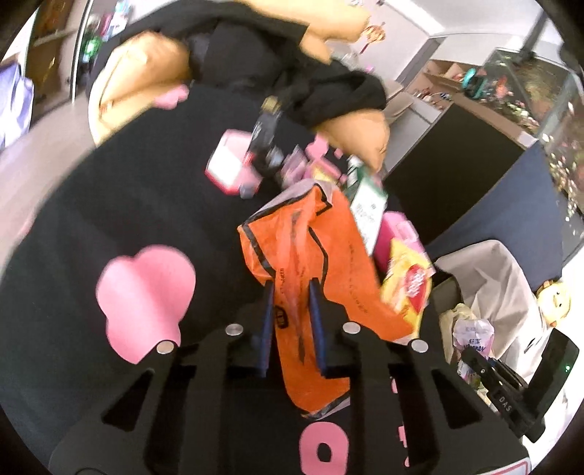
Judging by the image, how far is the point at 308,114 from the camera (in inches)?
19.44

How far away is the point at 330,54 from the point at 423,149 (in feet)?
1.825

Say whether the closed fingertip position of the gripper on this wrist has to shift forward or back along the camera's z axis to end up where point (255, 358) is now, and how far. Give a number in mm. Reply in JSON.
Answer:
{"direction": "back", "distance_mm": 63}

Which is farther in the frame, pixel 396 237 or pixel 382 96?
pixel 382 96

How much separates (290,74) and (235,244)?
558 millimetres

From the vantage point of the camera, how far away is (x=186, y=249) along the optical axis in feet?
0.524

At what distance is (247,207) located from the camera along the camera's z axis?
220mm

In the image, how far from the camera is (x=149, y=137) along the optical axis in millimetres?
196

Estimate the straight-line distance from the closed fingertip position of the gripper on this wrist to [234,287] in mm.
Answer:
54

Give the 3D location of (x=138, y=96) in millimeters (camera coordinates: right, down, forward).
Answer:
(-297, -270, 304)

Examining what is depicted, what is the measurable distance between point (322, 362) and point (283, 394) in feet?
0.318

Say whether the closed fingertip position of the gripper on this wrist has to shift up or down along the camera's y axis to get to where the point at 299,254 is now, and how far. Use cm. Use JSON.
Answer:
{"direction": "up", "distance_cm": 2.4}

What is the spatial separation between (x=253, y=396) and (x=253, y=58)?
0.548 m

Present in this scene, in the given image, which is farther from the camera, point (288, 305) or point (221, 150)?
point (221, 150)

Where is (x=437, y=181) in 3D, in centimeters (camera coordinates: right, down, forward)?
(46.3, -16.3, 58.0)

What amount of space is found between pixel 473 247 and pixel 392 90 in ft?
6.254

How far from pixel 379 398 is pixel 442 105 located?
3.239 metres

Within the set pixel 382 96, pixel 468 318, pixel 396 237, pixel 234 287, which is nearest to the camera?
pixel 234 287

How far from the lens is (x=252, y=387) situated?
12.5cm

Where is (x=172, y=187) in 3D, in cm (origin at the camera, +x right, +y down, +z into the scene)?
(-10.7, -4.2, 18.3)

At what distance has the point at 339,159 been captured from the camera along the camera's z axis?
431mm

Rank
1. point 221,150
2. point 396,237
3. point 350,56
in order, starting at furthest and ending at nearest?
point 350,56 > point 396,237 > point 221,150

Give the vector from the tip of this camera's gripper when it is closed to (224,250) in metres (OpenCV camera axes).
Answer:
(-0.053, -0.021, 0.048)

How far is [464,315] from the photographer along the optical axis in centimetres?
33.8

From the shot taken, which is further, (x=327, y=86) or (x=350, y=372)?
(x=327, y=86)

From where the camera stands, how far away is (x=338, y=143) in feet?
1.689

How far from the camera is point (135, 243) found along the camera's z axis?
137mm
